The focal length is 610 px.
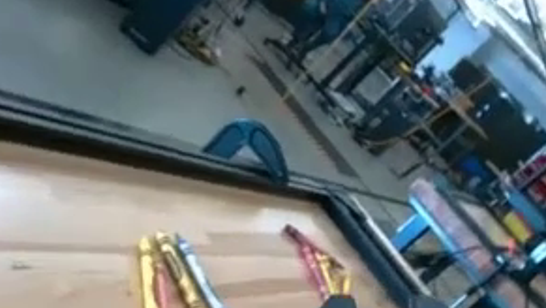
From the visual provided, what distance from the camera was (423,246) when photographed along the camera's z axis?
190.8 cm

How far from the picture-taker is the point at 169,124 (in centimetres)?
308.9

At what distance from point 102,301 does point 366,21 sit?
14.846ft

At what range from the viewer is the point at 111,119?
2.65 m

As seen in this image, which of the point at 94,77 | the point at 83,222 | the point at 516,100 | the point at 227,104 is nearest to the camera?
the point at 83,222

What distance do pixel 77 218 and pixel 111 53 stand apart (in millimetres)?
2936

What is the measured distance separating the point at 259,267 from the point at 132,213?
14.1cm

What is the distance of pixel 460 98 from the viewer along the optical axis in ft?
15.02

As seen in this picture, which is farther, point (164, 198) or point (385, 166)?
point (385, 166)

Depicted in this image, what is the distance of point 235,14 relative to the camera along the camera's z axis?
192.19 inches

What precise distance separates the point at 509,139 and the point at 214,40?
2289 millimetres

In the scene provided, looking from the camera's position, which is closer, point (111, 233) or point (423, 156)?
point (111, 233)

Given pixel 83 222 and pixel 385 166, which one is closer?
pixel 83 222

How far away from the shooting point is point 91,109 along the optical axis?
8.513 feet

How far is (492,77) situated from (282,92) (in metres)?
1.58

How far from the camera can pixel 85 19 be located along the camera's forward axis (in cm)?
333.0

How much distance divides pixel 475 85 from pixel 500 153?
1.789 feet

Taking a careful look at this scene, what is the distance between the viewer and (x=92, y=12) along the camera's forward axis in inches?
137.79

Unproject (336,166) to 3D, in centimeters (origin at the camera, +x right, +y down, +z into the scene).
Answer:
(42.5, 8.5, 399.1)

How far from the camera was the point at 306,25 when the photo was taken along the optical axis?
4776mm

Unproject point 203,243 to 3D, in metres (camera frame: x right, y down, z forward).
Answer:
(-0.058, 0.076, 0.518)

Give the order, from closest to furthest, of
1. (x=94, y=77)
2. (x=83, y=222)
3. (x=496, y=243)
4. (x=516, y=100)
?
(x=83, y=222), (x=496, y=243), (x=94, y=77), (x=516, y=100)

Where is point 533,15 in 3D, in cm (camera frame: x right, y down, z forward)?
(191.2, -100.9, 440.0)
